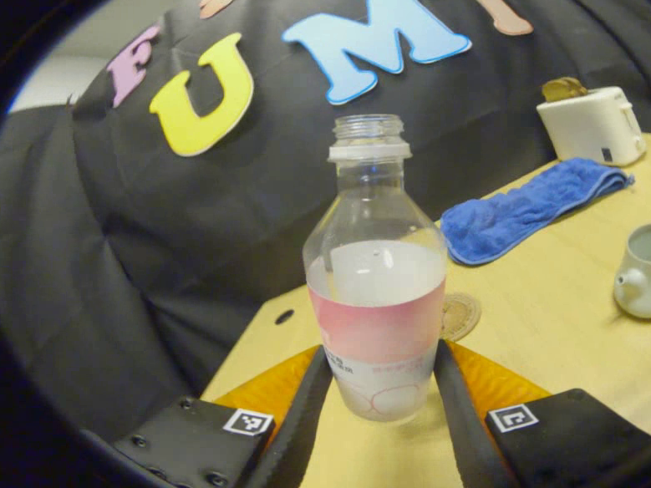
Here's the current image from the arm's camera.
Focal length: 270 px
I need to know which is nearer the camera, the round coaster seen at (458, 315) or the spot at pixel (234, 266). the round coaster seen at (458, 315)
What's the distance from my viewpoint to the spot at pixel (325, 432)? about 0.238 meters
Is the spot at pixel (562, 139) less than 0.3 meters out from the lens? no
State how much farther from the camera the spot at pixel (462, 336) is than the spot at pixel (541, 348). about 0.086 meters
What distance is the spot at pixel (270, 69) from the camera at? about 0.504 meters
Tell me the distance from the camera to the spot at pixel (506, 124). about 0.452 meters
